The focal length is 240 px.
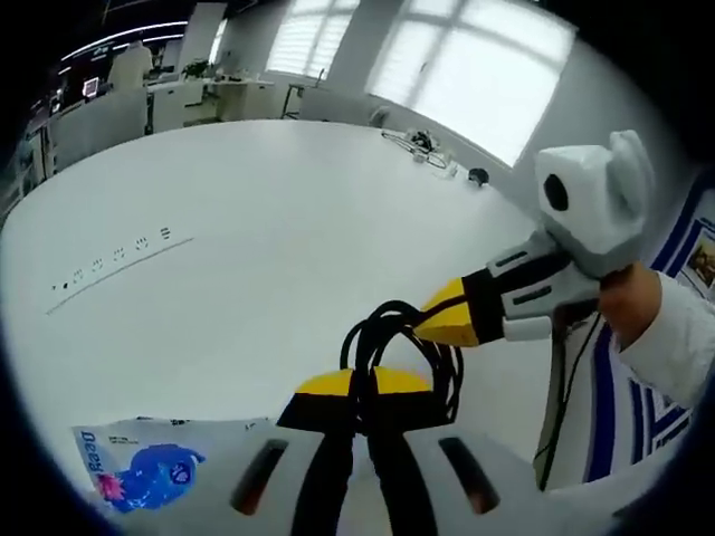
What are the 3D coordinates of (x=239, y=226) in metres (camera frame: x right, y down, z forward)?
(-0.184, -0.059, 0.311)

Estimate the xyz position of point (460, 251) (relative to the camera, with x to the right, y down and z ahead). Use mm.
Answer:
(214, -32, 493)

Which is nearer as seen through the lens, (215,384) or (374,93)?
(215,384)

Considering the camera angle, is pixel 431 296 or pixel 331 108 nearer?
pixel 431 296

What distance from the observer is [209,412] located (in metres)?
0.141

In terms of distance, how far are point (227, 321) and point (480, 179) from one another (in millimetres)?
1380

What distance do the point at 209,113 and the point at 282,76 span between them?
163.4cm

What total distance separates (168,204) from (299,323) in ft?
1.008

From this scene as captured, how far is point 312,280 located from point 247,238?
0.114 metres

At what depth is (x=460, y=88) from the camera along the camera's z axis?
1.543 meters

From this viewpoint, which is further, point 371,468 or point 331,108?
point 331,108

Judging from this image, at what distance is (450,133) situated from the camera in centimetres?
177.2

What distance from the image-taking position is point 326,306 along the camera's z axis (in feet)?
0.896

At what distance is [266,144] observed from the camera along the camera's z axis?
56.1cm

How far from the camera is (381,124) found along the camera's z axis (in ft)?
6.745

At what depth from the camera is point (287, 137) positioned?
25.68 inches

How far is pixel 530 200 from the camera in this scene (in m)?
1.572

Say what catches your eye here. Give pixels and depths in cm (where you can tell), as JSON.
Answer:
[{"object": "white table", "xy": [257, 222], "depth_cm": 33.1}, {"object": "coiled black cable", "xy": [381, 319]}, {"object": "socket strip", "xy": [113, 262]}]
